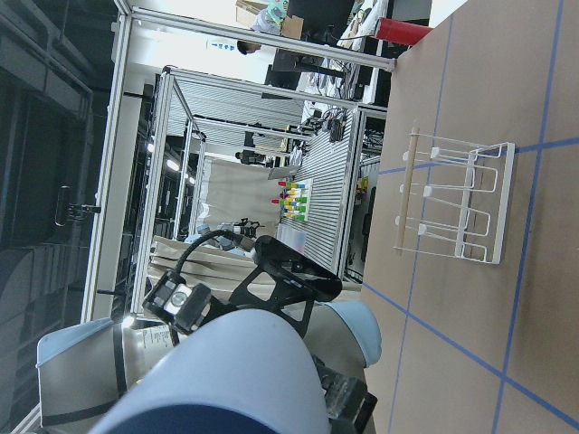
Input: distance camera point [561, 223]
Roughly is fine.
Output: It's roughly 64 cm from the lens.
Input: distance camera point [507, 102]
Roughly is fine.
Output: It's roughly 81 cm from the lens.
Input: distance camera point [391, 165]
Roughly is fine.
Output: It's roughly 139 cm from the lens.
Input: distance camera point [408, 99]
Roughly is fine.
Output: It's roughly 132 cm from the lens.
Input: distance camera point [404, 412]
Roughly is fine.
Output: It's roughly 106 cm from the lens.
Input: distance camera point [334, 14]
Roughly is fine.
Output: It's roughly 218 cm from the lens.
